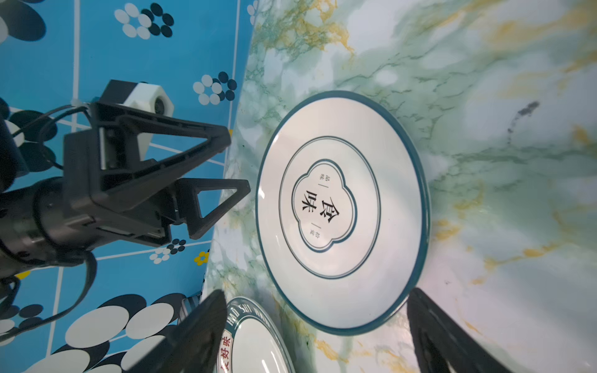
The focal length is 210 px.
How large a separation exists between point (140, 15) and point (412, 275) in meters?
0.422

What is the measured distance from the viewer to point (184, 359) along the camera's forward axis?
2.53 inches

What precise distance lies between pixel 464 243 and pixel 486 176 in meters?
0.037

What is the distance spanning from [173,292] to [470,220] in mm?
545

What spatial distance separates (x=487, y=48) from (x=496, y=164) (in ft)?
0.203

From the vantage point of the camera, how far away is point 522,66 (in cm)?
10.7

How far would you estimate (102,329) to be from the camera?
374 mm

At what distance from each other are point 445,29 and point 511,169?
3.55 inches

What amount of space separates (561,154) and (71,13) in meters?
0.457

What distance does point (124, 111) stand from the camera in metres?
0.137

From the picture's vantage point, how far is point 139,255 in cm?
37.5

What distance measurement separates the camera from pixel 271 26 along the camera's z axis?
0.269 m

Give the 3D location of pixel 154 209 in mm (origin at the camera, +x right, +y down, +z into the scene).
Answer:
(-133, 22, 171)

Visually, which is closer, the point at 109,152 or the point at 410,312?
the point at 410,312

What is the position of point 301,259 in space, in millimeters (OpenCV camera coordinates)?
(-13, 73, 206)

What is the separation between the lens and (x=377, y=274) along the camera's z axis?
15.1 centimetres

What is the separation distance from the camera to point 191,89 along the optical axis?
13.62 inches

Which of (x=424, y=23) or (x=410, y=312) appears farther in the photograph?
(x=424, y=23)

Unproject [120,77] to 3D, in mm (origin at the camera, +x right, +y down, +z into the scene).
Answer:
(-269, -133, 287)

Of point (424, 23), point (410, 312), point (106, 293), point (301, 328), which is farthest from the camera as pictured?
point (106, 293)

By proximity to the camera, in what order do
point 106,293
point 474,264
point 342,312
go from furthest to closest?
point 106,293 → point 342,312 → point 474,264

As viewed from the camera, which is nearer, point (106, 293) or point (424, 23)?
point (424, 23)

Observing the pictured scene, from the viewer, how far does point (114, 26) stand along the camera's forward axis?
268 millimetres
